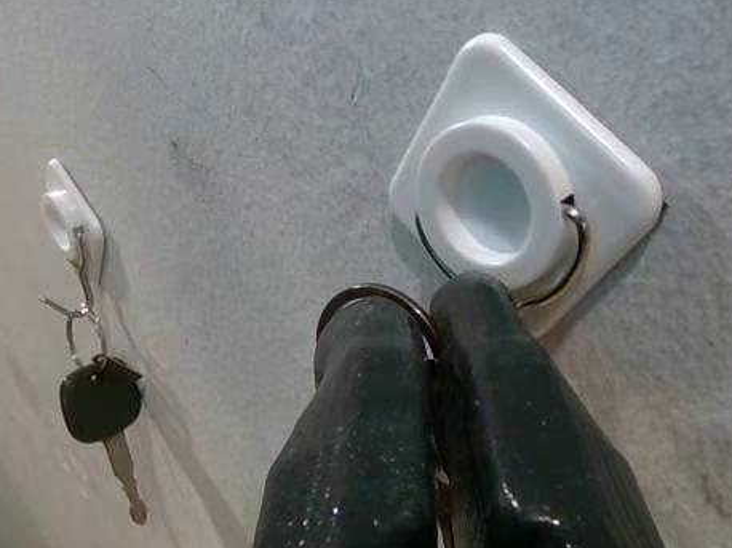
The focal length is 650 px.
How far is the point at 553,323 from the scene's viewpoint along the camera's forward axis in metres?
0.11

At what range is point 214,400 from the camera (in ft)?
0.76

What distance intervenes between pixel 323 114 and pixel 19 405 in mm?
485

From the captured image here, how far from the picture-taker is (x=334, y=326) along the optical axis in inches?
4.05

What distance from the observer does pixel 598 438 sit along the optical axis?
0.242ft

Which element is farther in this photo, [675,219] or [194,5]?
[194,5]

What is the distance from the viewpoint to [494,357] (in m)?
0.08

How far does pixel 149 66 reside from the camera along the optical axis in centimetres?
18.3

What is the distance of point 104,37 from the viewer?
7.76 inches

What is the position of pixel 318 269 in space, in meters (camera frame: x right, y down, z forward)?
(-0.012, -0.001, 0.157)

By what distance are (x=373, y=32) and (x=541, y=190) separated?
0.05 metres

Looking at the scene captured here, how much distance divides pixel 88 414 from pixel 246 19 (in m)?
0.20

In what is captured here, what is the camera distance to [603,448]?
72 mm

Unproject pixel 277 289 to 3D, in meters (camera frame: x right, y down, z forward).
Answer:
(-0.024, 0.004, 0.175)

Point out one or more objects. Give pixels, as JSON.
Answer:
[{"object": "key ring", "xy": [393, 294]}]

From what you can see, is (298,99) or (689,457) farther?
(298,99)

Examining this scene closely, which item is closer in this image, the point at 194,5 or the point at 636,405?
the point at 636,405

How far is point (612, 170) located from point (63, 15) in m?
0.20
